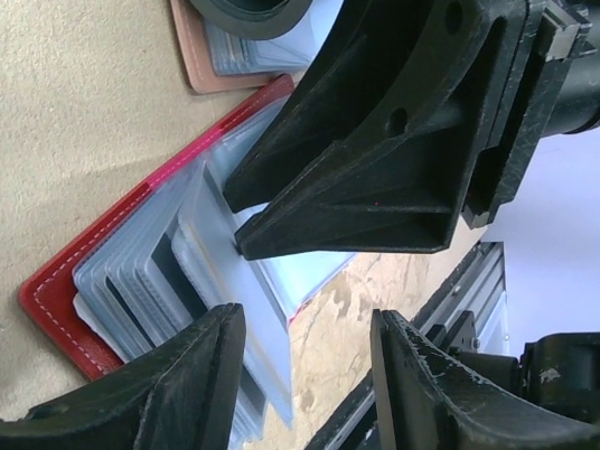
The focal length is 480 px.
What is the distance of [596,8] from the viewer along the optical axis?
0.148 metres

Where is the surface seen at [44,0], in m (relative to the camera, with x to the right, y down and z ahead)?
(-0.076, -0.067, 0.149)

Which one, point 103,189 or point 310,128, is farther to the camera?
point 310,128

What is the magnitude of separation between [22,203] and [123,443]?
10.3cm

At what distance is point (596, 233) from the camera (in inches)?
23.55

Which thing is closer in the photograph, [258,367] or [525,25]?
[525,25]

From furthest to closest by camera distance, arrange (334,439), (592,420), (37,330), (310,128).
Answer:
(592,420) → (334,439) → (310,128) → (37,330)

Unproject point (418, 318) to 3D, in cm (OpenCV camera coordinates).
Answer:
(10.3, 8.1, 41.2)

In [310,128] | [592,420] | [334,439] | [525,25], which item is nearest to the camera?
[525,25]

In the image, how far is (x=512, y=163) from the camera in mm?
159

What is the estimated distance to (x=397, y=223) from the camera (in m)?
0.179

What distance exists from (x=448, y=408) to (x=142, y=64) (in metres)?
0.158

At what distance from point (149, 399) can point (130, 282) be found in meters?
0.071

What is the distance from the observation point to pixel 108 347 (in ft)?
0.510

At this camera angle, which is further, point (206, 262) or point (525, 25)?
point (206, 262)

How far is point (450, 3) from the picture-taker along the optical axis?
120mm

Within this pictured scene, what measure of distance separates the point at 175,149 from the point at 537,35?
0.131m

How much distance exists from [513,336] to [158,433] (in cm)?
72.3

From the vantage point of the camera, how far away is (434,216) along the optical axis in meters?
0.173

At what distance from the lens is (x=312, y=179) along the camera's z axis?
6.46 inches

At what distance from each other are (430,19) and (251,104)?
111 mm

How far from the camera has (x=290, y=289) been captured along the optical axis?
0.779 feet

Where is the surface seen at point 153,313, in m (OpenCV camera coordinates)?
(-0.045, 0.027, 0.150)
